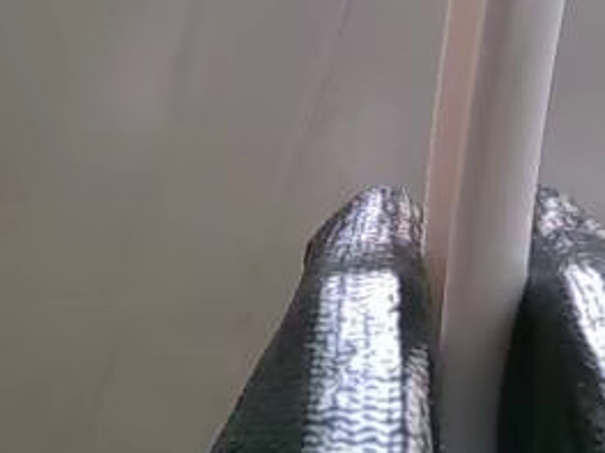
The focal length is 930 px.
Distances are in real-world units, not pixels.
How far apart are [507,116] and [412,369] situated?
21 mm

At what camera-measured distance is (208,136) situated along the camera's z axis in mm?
311

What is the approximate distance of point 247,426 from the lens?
6.7cm

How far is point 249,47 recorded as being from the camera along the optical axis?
29.4cm

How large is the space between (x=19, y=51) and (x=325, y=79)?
0.103 metres

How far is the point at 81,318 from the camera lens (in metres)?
0.357

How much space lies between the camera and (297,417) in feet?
0.210

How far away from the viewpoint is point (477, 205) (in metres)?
0.073

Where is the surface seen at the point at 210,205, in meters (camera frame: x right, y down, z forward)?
(-0.031, -0.007, 0.322)

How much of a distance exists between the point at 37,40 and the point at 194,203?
0.074 metres

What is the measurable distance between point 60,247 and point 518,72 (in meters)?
0.294

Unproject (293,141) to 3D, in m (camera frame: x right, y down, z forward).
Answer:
(-0.003, -0.028, 0.304)

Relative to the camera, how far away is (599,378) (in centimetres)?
6.3

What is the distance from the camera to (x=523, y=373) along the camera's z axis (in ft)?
0.238

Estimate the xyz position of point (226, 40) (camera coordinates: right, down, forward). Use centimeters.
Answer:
(-2.4, -5.9, 29.4)

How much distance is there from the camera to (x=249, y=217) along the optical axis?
321 mm

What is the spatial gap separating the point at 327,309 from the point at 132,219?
0.270 metres
